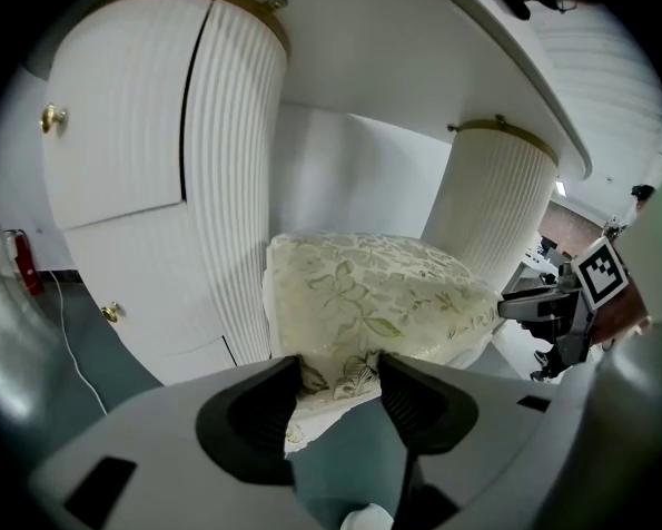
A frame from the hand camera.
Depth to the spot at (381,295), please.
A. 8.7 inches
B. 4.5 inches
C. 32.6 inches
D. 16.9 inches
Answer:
B
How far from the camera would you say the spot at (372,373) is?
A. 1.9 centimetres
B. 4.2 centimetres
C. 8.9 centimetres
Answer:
C
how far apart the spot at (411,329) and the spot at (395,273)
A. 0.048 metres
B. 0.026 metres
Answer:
A
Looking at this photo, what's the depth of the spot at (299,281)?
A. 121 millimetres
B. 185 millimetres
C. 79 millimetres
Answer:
A
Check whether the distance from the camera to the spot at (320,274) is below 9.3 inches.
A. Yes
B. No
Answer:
A
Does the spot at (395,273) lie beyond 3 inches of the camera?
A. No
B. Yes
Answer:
B
